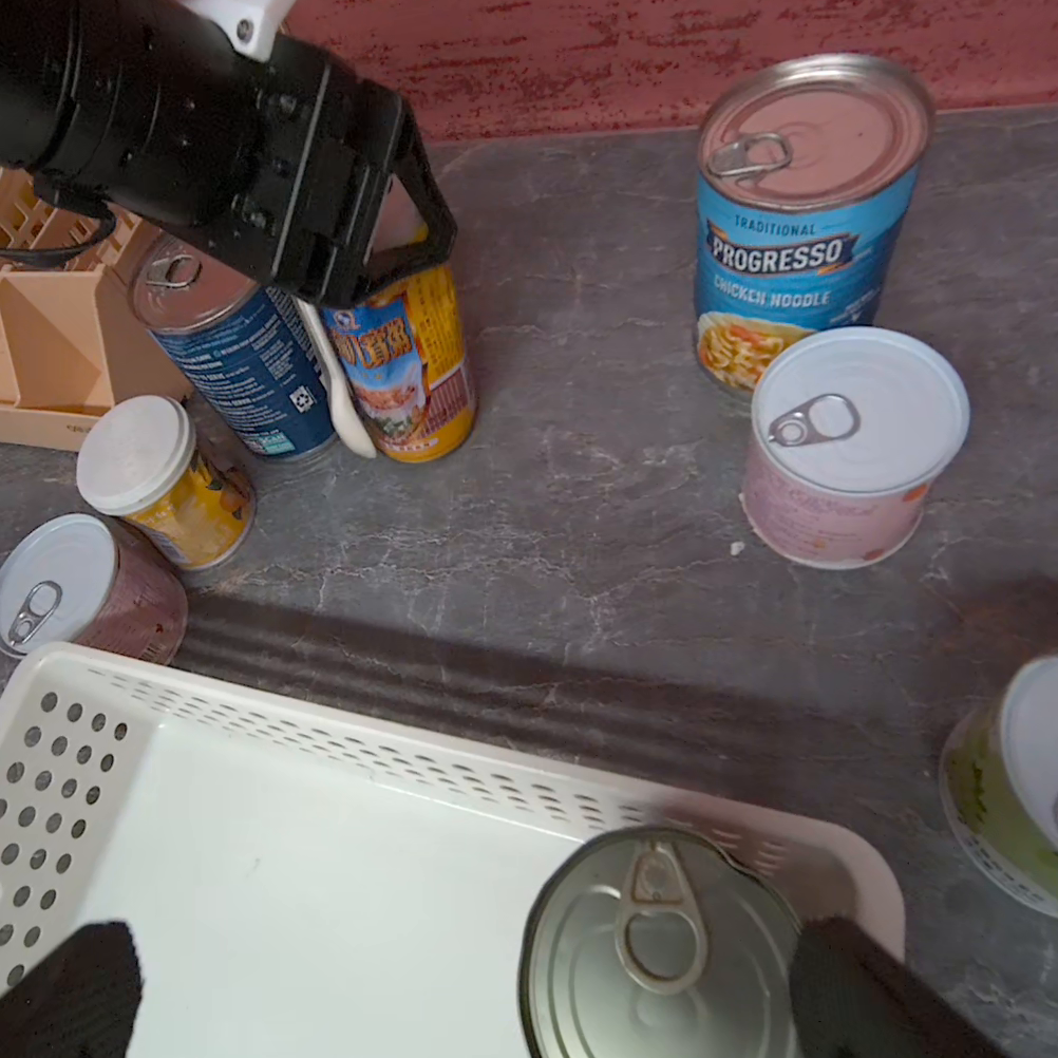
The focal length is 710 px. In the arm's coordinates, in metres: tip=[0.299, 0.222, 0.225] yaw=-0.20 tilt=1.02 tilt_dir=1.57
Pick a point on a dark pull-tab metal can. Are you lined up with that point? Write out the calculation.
Dark pull-tab metal can: pixel (671, 1004)
Spot straight below the gripper: (577, 985)
Offset right in the image ≈ 0.023 m
Offset up in the image ≈ -0.003 m
Image right, in the arm's axes = (cos(yaw), sin(yaw)) = (cos(-0.20), sin(-0.20)) = (0.980, -0.199)
Image up, in the arm's axes = (-sin(yaw), cos(yaw)) = (0.199, 0.980)
Move = offset right × image right + offset up × image up = 0.023 × (0.980, -0.199) + (-0.003) × (0.199, 0.980) = (0.022, -0.008) m
Goal = tip + move = (0.299, 0.222) + (0.022, -0.008) = (0.321, 0.214) m
Length of the move = √(0.022² + (-0.008)²) = 0.023 m
Lined up (within 0.02 m)? 0.023 ≥ 0.02, so no
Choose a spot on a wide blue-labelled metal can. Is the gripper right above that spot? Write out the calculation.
Wide blue-labelled metal can: pixel (242, 366)
Spot straight below the gripper: (577, 985)
Offset right in the image ≈ -0.156 m
Offset up in the image ≈ 0.259 m
Image right, in the arm's axes = (cos(yaw), sin(yaw)) = (cos(-0.20), sin(-0.20)) = (0.980, -0.199)
Image up, in the arm's axes = (-sin(yaw), cos(yaw)) = (0.199, 0.980)
Move = offset right × image right + offset up × image up = -0.156 × (0.980, -0.199) + 0.259 × (0.199, 0.980) = (-0.101, 0.285) m
Goal = tip + move = (0.299, 0.222) + (-0.101, 0.285) = (0.198, 0.507) m
Length of the move = √((-0.101)² + 0.285²) = 0.302 m
Lined up (within 0.02 m)? 0.302 ≥ 0.02, so no
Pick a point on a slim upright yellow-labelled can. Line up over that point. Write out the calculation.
Slim upright yellow-labelled can: pixel (409, 379)
Spot straight below the gripper: (577, 985)
Offset right in the image ≈ -0.068 m
Offset up in the image ≈ 0.240 m
Image right, in the arm's axes = (cos(yaw), sin(yaw)) = (cos(-0.20), sin(-0.20)) = (0.980, -0.199)
Image up, in the arm's axes = (-sin(yaw), cos(yaw)) = (0.199, 0.980)
Move = offset right × image right + offset up × image up = -0.068 × (0.980, -0.199) + 0.240 × (0.199, 0.980) = (-0.019, 0.249) m
Goal = tip + move = (0.299, 0.222) + (-0.019, 0.249) = (0.280, 0.471) m
Length of the move = √((-0.019)² + 0.249²) = 0.250 m
Lined up to begin with (within 0.02 m)? 0.250 ≥ 0.02, so no
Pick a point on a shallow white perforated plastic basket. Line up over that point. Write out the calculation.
Shallow white perforated plastic basket: pixel (50, 795)
Spot straight below the gripper: (577, 985)
Offset right in the image ≈ -0.242 m
Offset up in the image ≈ 0.069 m
Image right, in the arm's axes = (cos(yaw), sin(yaw)) = (cos(-0.20), sin(-0.20)) = (0.980, -0.199)
Image up, in the arm's axes = (-sin(yaw), cos(yaw)) = (0.199, 0.980)
Move = offset right × image right + offset up × image up = -0.242 × (0.980, -0.199) + 0.069 × (0.199, 0.980) = (-0.223, 0.116) m
Goal = tip + move = (0.299, 0.222) + (-0.223, 0.116) = (0.076, 0.338) m
Length of the move = √((-0.223)² + 0.116²) = 0.251 m
Lined up to begin with (within 0.02 m)? 0.251 ≥ 0.02, so no
